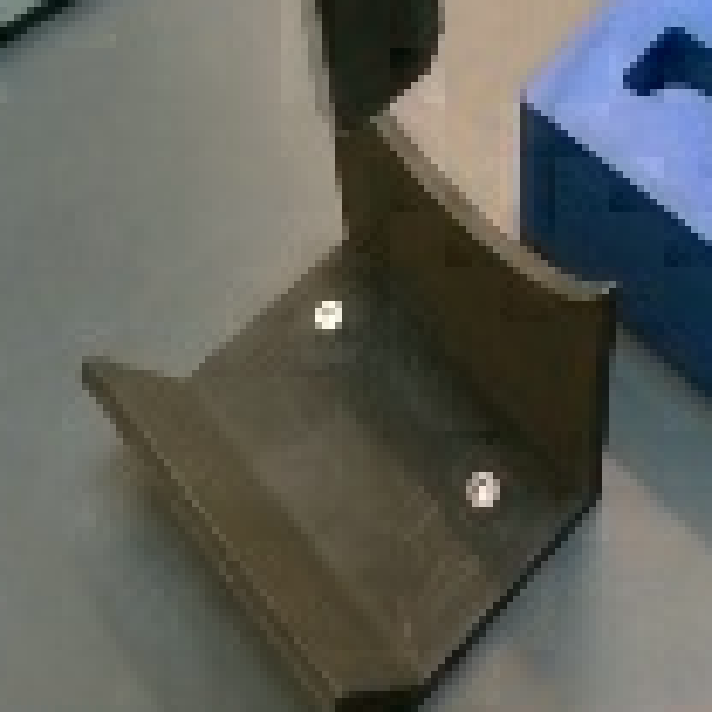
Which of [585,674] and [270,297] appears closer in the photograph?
[585,674]

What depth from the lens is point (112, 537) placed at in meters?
0.349

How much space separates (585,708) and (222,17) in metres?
0.279

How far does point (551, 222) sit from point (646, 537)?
0.094 meters

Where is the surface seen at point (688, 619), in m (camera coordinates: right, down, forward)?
(0.100, 0.059, 0.308)

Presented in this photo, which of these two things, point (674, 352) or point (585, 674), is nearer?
point (585, 674)

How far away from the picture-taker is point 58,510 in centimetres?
35.7

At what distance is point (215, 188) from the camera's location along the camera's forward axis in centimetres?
42.2

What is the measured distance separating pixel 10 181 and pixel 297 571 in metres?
0.193

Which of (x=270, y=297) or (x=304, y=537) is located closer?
(x=304, y=537)

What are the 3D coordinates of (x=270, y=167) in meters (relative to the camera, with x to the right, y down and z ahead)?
(-0.031, -0.053, 0.425)

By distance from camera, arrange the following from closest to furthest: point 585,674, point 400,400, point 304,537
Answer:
point 585,674, point 304,537, point 400,400

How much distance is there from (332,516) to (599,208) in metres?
0.115

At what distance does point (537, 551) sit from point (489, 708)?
0.040 m

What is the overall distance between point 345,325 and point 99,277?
94 millimetres

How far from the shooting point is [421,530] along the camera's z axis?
0.328 metres

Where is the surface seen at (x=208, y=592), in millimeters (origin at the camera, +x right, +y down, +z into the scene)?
(-44, 55, 335)

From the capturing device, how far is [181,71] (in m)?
0.458

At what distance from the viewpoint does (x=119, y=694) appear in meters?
0.321

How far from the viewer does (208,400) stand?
0.362 m

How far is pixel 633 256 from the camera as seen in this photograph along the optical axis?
0.347 meters

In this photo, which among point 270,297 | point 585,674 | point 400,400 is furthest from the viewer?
point 270,297

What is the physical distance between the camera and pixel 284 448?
350 mm
